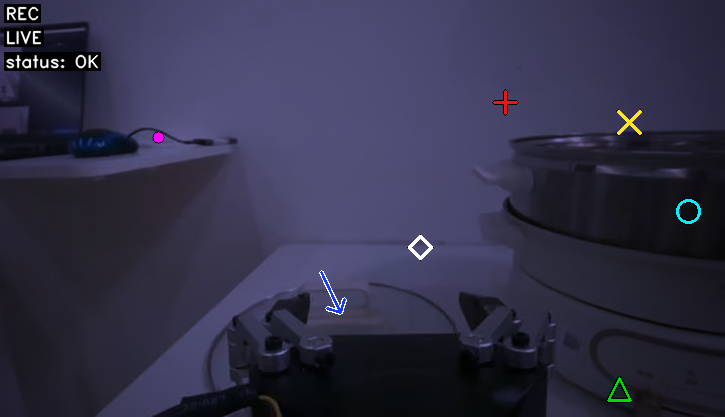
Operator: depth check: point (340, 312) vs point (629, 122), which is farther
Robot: Point (629, 122)
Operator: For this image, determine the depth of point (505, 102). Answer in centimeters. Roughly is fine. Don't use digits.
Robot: Sixty-seven centimetres
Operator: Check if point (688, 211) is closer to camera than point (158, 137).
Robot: Yes
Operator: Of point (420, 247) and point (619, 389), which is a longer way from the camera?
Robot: Point (420, 247)
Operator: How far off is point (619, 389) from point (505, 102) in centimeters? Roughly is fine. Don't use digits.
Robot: Fifty-one centimetres
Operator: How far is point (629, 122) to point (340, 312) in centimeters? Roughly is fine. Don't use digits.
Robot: Sixty-one centimetres
